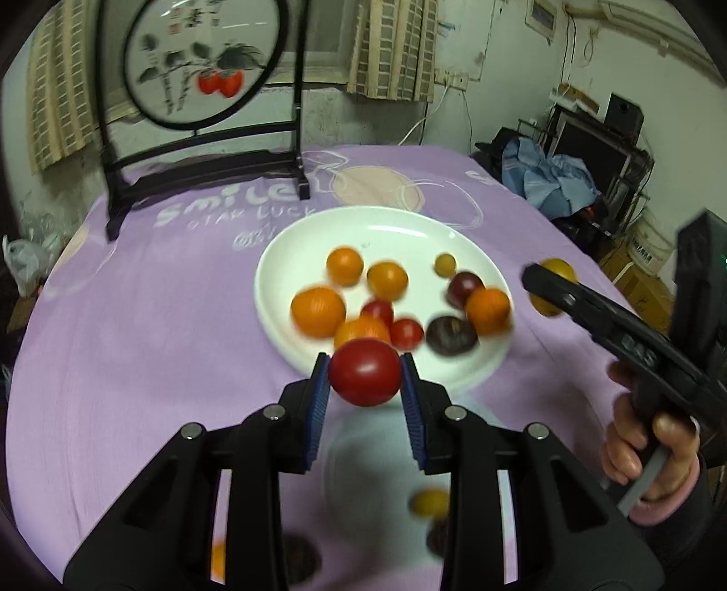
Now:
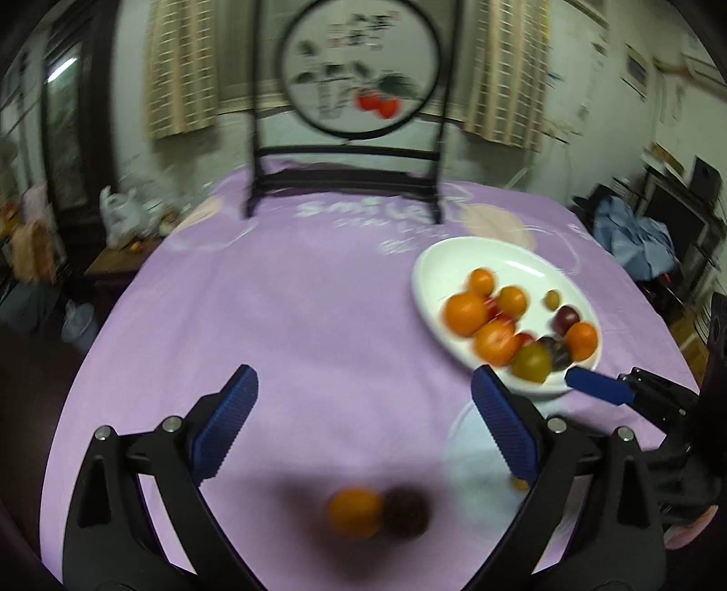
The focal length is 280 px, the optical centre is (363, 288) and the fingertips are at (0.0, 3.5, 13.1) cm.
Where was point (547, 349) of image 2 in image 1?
[440, 333]
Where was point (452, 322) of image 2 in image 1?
[301, 323]
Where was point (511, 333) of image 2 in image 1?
[383, 323]
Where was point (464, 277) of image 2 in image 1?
[328, 258]
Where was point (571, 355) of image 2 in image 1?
[476, 331]
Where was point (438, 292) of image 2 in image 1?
[292, 286]
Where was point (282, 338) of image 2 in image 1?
[132, 378]
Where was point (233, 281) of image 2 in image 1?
[93, 321]
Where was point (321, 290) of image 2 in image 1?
[167, 312]
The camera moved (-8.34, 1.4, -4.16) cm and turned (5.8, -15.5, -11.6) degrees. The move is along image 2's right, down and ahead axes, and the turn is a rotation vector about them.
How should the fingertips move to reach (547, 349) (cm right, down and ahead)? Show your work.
Match in image 1: (440, 333)
Lens distortion: too large to triangulate
Depth by eye: about 23.9 cm
Right of the camera: about 19.0 cm
Down from the camera: about 6.3 cm
From the fingertips = (right, down, depth) - fingertips = (19.0, 6.3, 23.9) - (0.0, 3.5, 13.1) = (19.0, 2.8, 10.8) cm
Between the fingers? no
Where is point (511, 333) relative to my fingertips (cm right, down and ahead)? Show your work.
Match in image 1: (383, 323)
Lens distortion: too large to triangulate
Depth by eye: about 23.7 cm
Right of the camera: about 14.0 cm
Down from the camera: about 4.2 cm
From the fingertips = (right, down, depth) - fingertips = (14.0, 4.2, 23.7) - (0.0, 3.5, 13.1) = (14.0, 0.7, 10.6) cm
Between the fingers? no
